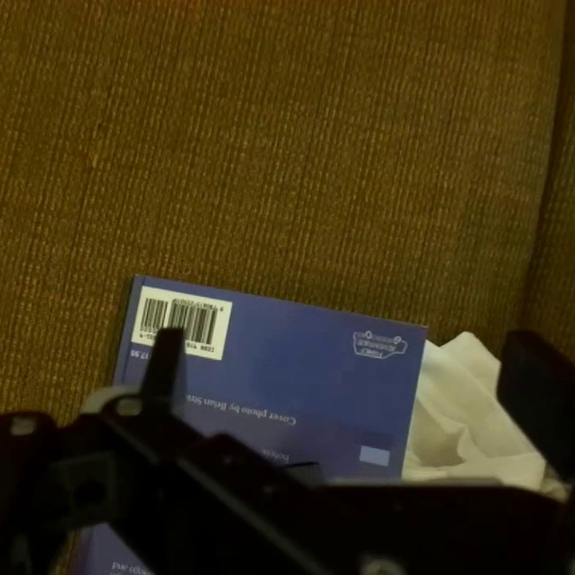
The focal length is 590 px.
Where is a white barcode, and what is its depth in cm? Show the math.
Position in the image: (168, 308)
Endpoints: (136, 313), (226, 331)
Apparent size = √((226 − 136)² + (331 − 313)²) = 92 px
Physical size ≈ 5.0 cm
Distance from the camera = focal length × physical size / apparent size = 590 × 5.0 / 92 = 32.1 cm
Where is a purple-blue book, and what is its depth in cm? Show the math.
Position in the image: (303, 370)
Endpoints: (118, 355), (411, 410)
Apparent size = √((411 − 118)² + (410 − 355)²) = 298 px
Physical size ≈ 15.1 cm
Distance from the camera = focal length × physical size / apparent size = 590 × 15.1 / 298 = 29.9 cm
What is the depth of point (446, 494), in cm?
9.4
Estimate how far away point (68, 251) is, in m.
0.322
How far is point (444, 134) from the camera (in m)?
0.331
